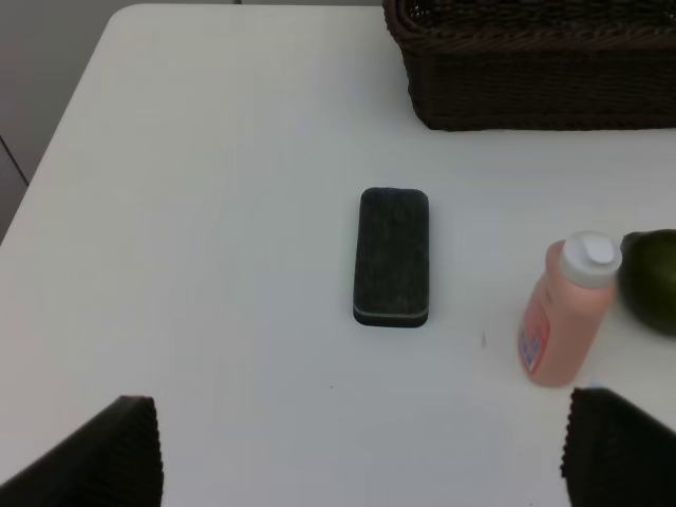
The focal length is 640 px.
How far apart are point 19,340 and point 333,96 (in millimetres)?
269

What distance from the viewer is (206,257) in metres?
0.40

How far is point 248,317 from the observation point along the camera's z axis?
0.37m

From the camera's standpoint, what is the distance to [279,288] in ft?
1.26

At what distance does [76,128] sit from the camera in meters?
0.47

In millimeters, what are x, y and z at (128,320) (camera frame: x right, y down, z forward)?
(-121, 41, 375)

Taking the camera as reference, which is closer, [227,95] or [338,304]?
[338,304]

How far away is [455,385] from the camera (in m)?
0.34

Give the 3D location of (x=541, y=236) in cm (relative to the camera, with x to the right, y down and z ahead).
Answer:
(12.6, -0.9, 39.8)

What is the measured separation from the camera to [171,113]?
48.0cm

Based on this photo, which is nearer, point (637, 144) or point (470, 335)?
point (470, 335)

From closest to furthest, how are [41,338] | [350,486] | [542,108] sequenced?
1. [350,486]
2. [41,338]
3. [542,108]

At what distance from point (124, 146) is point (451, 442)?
0.993 ft

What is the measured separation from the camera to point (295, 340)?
14.25 inches

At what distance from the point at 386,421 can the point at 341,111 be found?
0.783 feet

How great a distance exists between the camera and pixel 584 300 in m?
0.28

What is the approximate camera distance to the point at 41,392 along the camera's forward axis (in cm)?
35.0

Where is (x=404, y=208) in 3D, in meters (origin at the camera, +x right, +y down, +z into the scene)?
(0.042, -0.026, 0.401)

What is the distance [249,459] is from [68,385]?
0.364 ft

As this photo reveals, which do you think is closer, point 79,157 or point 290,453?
point 290,453

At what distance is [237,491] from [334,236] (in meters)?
0.16

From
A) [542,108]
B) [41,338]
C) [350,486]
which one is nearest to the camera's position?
[350,486]

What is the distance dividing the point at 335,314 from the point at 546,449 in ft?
0.43
